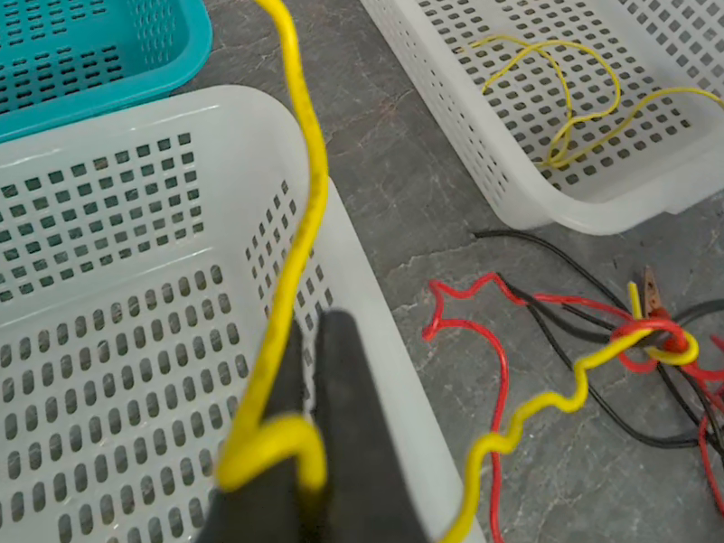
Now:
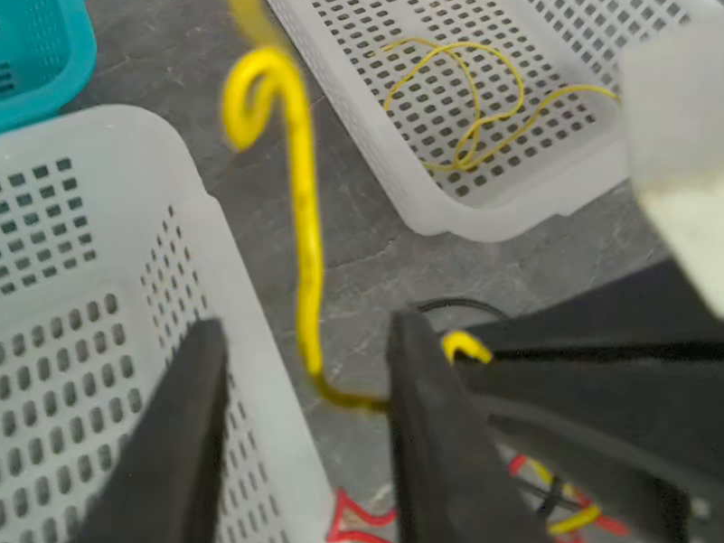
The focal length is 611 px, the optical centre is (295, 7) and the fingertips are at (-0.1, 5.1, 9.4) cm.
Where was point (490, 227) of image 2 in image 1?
[599, 220]
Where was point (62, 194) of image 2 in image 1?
[180, 167]
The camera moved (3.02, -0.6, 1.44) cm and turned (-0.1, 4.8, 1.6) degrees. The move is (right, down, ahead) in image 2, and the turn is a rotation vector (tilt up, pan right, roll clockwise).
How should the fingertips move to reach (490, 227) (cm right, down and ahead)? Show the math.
In image 1: (599, 220)
Lens distortion: small
Without the rotation = (599, 220) rotated by (0.1, -4.8, -1.6) degrees = (543, 203)
Parallax in x = 543 - 490 = 53 px
Pixels from centre = 543 - 295 = 248 px
Depth = (focal length × move right - pixels from centre × move ahead) / parallax = (611 × 3.02 - 248 × 1.44) / 53 = (1845.22 - 357.12) / 53 = 1488.1 / 53 = 28.1 cm
Right of the camera ≈ 9.0 cm
Down from the camera ≈ 9.5 cm
From the fingertips = (right, down, depth) - fingertips = (9.0, 9.5, 28.1) - (-0.1, 5.1, 9.4) = (9.1, 4.4, 18.7) cm
Would closing now pinch that exact spot? no
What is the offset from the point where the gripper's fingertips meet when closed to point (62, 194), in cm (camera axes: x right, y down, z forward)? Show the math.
In image 1: (180, 167)
Lens distortion: small
Without the rotation = (180, 167) rotated by (0.1, -4.8, -1.6) degrees = (131, 173)
Parallax in x = 131 - 62 = 69 px
Pixels from centre = 131 - 295 = -164 px
Depth = (focal length × move right - pixels from centre × move ahead) / parallax = (611 × 3.02 - (-164) × 1.44) / 69 = (1845.22 - (-236.16)) / 69 = 2081.38 / 69 = 30.2 cm
Right of the camera ≈ -11.6 cm
Down from the camera ≈ 8.7 cm
From the fingertips = (right, down, depth) - fingertips = (-11.6, 8.7, 30.2) - (-0.1, 5.1, 9.4) = (-11.5, 3.6, 20.8) cm
Would closing now pinch that exact spot? no
